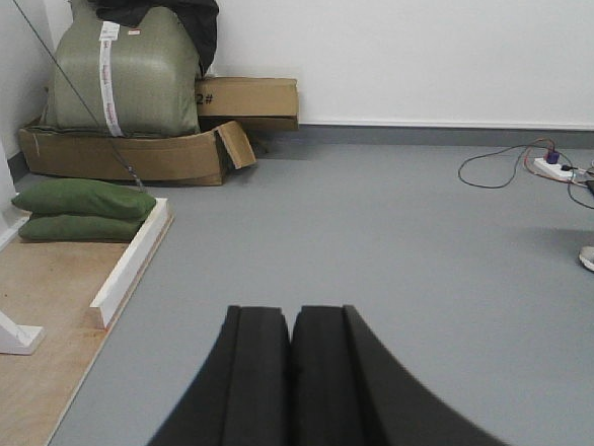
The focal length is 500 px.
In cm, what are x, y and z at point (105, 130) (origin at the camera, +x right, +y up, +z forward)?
(-79.5, 38.7, 208.3)

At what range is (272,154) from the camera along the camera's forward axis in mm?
2583

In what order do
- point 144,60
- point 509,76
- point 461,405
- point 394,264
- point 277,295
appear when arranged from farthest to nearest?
point 509,76
point 144,60
point 394,264
point 277,295
point 461,405

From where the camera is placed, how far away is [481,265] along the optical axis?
5.720 feet

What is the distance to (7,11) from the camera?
2.18 meters

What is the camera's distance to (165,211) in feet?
6.33

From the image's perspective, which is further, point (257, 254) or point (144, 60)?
point (144, 60)

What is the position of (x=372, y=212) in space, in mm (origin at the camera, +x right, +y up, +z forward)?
(309, 44, 2061)

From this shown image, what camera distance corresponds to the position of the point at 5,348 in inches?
52.46

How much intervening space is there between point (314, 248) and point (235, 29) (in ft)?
4.19

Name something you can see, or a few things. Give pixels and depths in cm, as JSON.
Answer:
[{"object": "grey floor", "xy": [392, 247], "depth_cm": 183.1}]

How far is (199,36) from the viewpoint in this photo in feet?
7.42

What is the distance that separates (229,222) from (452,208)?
36.07 inches

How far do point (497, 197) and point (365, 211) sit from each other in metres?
0.59

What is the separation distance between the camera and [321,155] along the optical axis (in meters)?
2.57

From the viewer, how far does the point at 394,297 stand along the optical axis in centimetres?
158.4

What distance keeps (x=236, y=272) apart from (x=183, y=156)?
698 millimetres

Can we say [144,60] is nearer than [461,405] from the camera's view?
No
